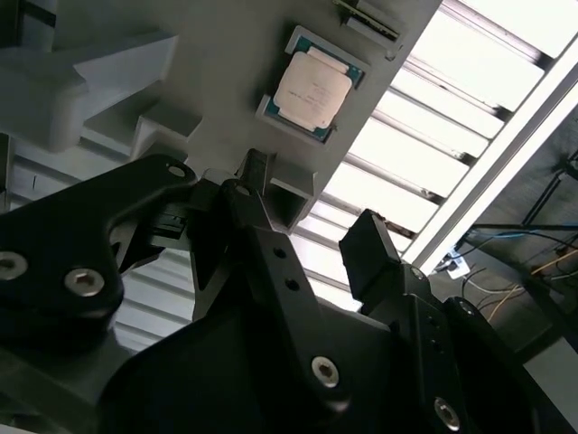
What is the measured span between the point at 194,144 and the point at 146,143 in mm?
37

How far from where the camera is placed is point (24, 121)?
0.410ft

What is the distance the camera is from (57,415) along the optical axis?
0.171 ft

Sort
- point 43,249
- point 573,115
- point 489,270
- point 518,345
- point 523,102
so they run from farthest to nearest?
point 518,345, point 489,270, point 573,115, point 523,102, point 43,249

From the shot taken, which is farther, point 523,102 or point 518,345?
point 518,345

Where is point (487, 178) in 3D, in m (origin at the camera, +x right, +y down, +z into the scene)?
(0.161, -0.029, 0.286)

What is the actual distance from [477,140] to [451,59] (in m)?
0.066

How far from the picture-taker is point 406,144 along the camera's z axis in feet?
0.901

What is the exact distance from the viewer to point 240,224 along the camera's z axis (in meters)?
0.094

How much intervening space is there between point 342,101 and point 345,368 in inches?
8.10

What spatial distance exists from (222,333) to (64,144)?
4.23 inches

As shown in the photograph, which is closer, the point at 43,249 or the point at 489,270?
the point at 43,249

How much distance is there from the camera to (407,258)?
33.0 centimetres

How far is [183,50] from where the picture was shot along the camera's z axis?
0.239m

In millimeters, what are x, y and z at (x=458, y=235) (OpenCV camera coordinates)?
(151, 18, 314)

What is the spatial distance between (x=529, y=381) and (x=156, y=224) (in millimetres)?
105

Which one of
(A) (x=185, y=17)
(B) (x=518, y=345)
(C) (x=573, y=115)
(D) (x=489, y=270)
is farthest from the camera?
(B) (x=518, y=345)

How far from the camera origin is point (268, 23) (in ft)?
0.753

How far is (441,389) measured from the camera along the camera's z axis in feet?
0.233

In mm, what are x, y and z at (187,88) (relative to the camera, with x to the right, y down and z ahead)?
(-71, -90, 252)

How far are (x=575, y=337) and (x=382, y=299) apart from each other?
53.27 inches

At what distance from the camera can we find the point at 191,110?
10.24 inches
